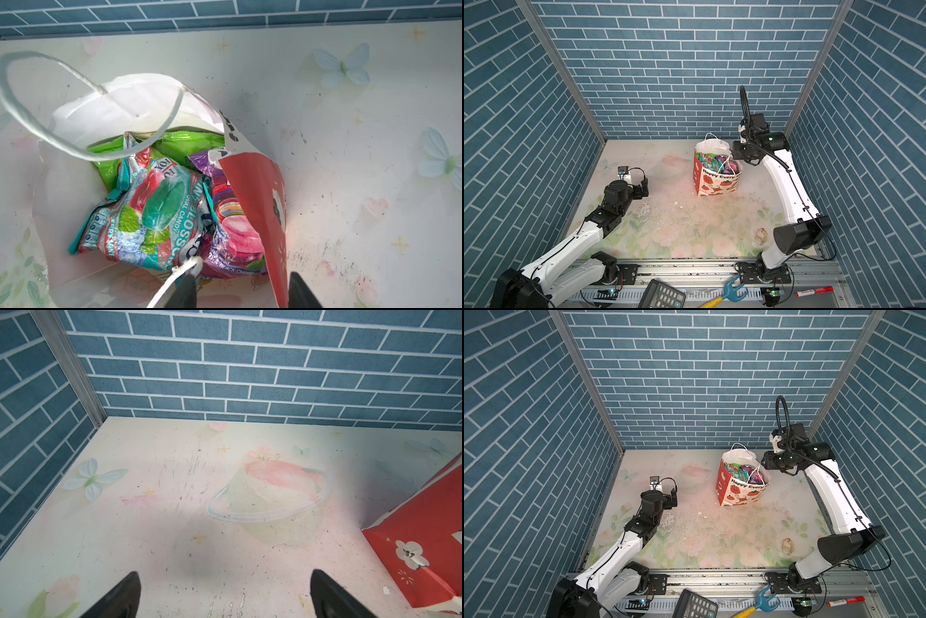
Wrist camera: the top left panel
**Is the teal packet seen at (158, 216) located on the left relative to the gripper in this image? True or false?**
True

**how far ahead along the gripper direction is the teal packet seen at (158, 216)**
Close to 9.6 centimetres.

